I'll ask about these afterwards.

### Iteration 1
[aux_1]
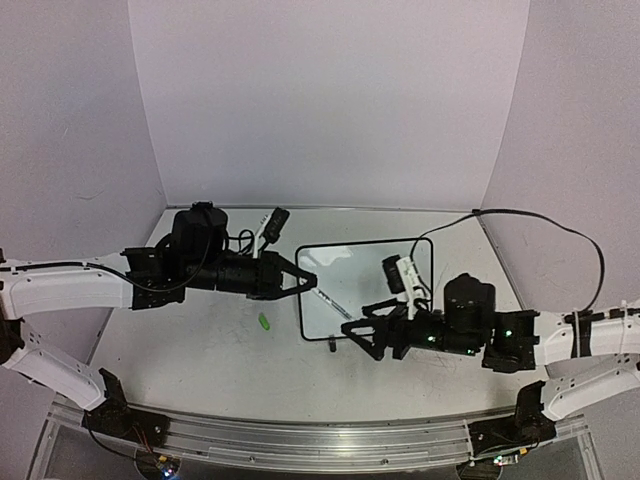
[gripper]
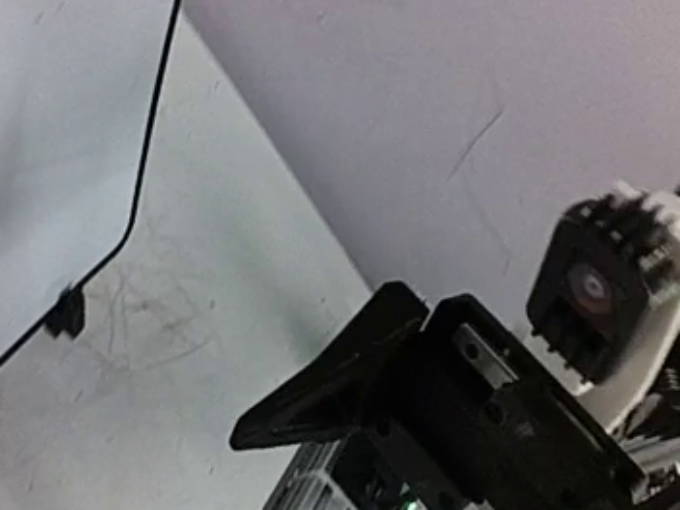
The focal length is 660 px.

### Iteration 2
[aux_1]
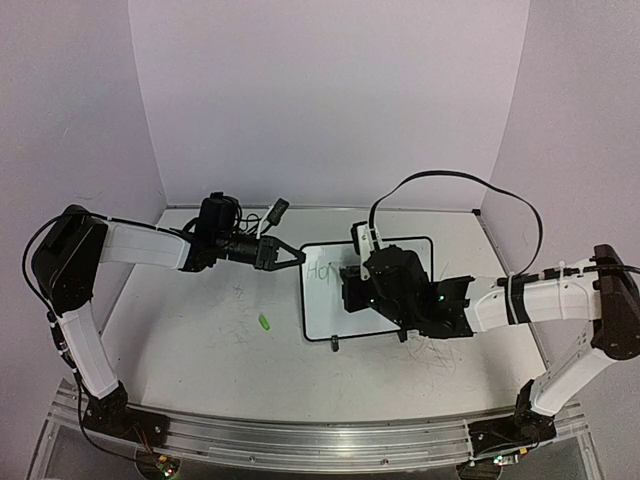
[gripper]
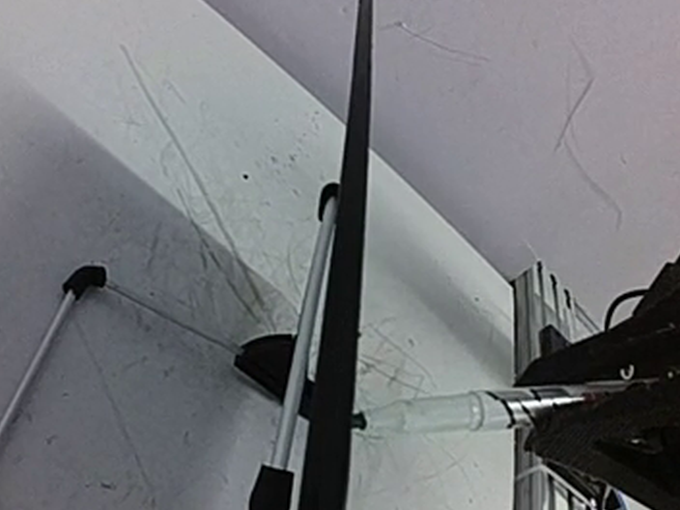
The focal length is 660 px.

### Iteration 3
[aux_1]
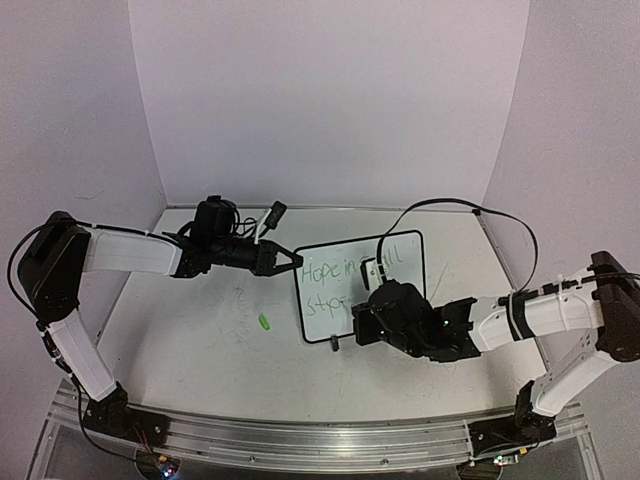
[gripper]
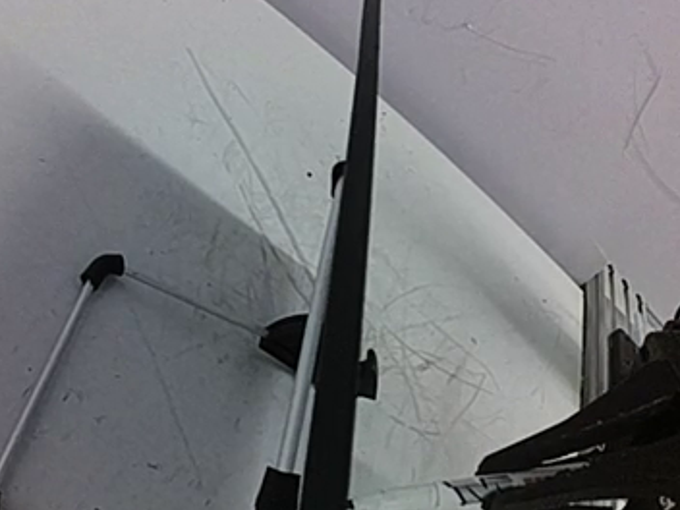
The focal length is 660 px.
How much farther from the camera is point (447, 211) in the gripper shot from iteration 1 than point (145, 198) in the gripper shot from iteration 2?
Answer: 29.2 cm
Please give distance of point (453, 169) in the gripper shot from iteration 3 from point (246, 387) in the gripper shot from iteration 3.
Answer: roughly 40.0 cm
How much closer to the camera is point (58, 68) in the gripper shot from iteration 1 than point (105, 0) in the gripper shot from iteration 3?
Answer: 22.4 cm
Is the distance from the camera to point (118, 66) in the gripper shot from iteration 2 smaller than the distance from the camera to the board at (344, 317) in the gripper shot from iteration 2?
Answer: no
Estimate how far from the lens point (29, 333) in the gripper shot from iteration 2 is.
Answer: roughly 28.2 cm
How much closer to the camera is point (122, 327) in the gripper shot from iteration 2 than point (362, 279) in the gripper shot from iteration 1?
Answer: 40.5 cm
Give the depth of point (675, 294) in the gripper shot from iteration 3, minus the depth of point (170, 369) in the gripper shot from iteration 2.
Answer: 36.9 cm
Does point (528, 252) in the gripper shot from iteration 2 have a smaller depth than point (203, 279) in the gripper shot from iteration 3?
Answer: no
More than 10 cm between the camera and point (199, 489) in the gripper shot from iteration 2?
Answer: yes
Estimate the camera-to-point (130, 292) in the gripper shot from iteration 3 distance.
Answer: roughly 32.7 cm
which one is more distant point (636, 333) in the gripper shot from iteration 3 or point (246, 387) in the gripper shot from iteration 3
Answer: point (636, 333) in the gripper shot from iteration 3
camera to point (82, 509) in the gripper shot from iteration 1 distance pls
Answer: roughly 32.9 cm
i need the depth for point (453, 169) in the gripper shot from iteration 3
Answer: roughly 66.7 cm
